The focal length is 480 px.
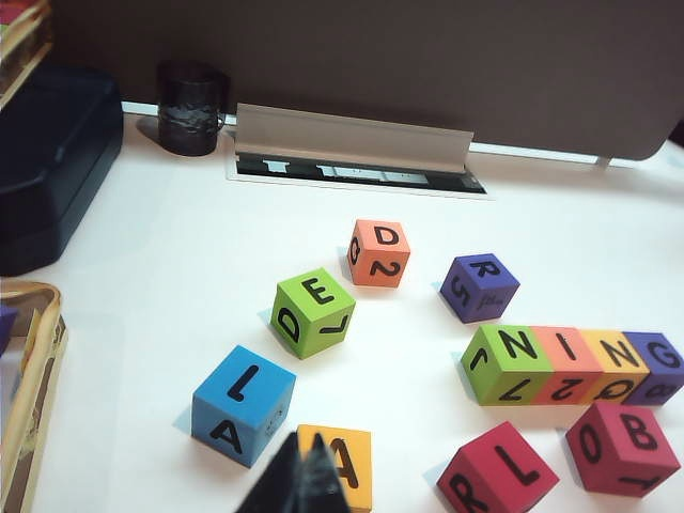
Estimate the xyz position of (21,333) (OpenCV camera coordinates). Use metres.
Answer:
(-0.254, 0.059, 0.376)

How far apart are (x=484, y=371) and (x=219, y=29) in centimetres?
52.9

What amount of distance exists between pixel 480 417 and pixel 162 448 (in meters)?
0.253

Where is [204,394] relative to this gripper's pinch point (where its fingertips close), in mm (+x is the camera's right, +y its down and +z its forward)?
(-87, 52, 225)

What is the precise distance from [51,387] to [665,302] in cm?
66.9

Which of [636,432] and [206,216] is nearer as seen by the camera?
[636,432]

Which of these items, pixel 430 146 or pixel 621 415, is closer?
pixel 621 415

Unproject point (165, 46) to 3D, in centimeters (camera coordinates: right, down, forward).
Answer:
(-24.1, -27.4, 63.3)

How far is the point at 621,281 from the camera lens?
633 millimetres

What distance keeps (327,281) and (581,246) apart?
42.7 centimetres

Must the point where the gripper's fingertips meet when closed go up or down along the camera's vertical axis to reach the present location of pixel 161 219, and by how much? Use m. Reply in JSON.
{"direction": "up", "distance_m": 0.080}

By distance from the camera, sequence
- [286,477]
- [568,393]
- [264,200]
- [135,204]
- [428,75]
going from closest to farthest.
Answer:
[286,477], [568,393], [135,204], [264,200], [428,75]

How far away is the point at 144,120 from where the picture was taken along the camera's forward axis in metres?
0.688

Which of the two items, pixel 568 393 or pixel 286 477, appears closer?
pixel 286 477

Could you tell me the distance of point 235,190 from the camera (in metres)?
0.602

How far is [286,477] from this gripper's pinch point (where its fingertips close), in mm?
13

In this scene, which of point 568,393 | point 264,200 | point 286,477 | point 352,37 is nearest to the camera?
point 286,477

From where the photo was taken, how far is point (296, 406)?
385 millimetres

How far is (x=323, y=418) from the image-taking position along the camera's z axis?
0.382m

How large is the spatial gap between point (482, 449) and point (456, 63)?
1.894 feet

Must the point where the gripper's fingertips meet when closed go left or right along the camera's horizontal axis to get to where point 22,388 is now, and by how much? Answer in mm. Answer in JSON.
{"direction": "left", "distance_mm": 193}

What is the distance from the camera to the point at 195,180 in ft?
1.975

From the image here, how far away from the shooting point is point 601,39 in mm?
743

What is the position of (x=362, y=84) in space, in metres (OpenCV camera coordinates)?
(0.017, -0.255, 0.717)

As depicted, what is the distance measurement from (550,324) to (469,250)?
0.436 ft

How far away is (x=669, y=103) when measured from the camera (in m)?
0.850

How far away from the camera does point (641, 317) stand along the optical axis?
22.85 inches
